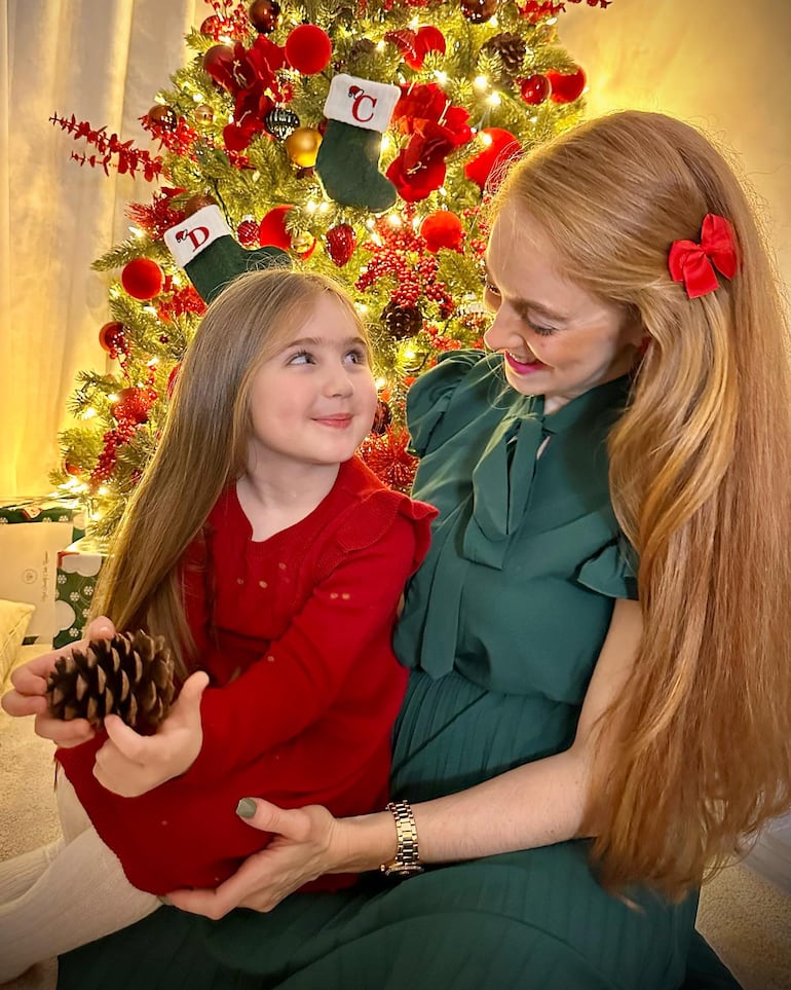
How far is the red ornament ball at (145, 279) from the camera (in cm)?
205.7
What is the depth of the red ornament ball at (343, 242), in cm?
189.4
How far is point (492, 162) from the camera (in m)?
1.894
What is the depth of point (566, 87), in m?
2.102
